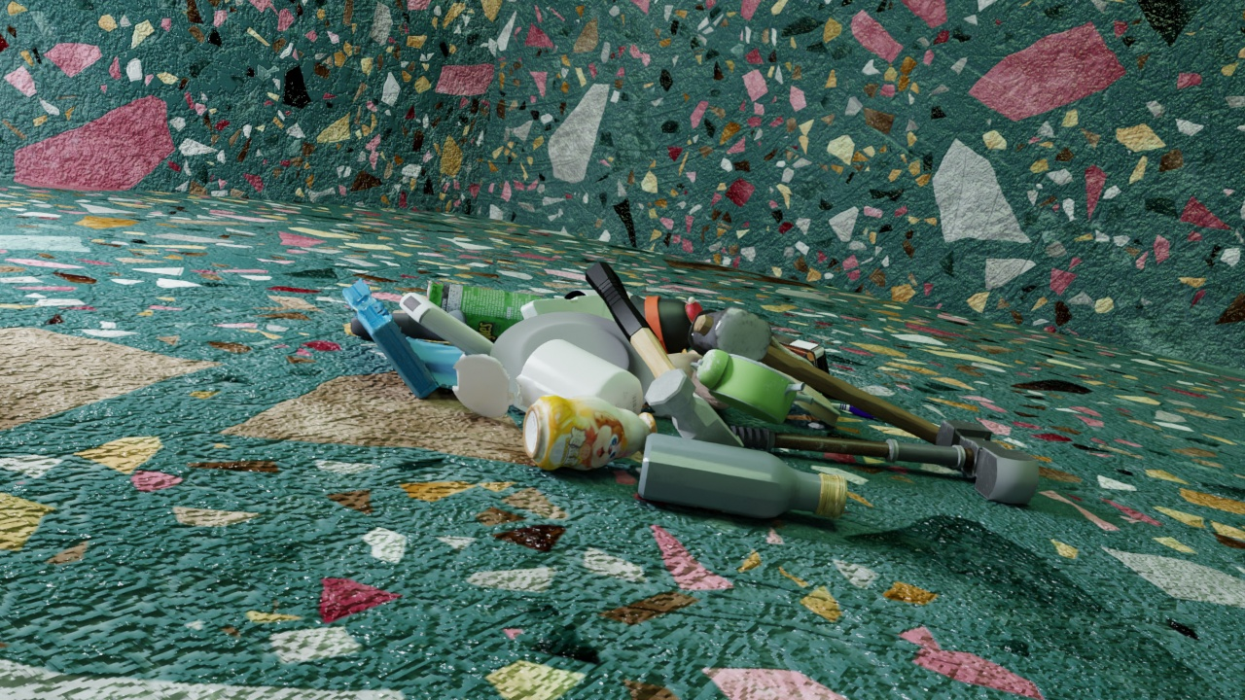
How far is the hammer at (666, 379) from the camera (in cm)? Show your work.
Opposite edges: (590, 266), (725, 445)
Physical size across the view ≈ 22.3 cm
Size in the image = √((725 − 590)² + (445 − 266)²) = 224 px
Focal length ≈ 890 px
Depth = focal length × physical size ÷ size in the image = 890 × 22.3 ÷ 224 = 88.6 cm
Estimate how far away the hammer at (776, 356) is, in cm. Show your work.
Opposite edges: (690, 329), (934, 427)
Physical size across the view ≈ 28.5 cm
Size in the image = √((934 − 690)² + (427 − 329)²) = 263 px
Depth = focal length × physical size ÷ size in the image = 890 × 28.5 ÷ 263 = 96.4 cm
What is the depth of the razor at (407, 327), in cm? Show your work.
Opposite edges: (349, 322), (464, 322)
Physical size across the view ≈ 14.5 cm
Size in the image = 464 − 349 = 115 px
Depth = focal length × physical size ÷ size in the image = 890 × 14.5 ÷ 115 = 112.2 cm
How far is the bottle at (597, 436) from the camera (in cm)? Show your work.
Opposite edges: (522, 430), (655, 430)
Physical size across the view ≈ 11.1 cm
Size in the image = 655 − 522 = 133 px
Depth = focal length × physical size ÷ size in the image = 890 × 11.1 ÷ 133 = 74.3 cm
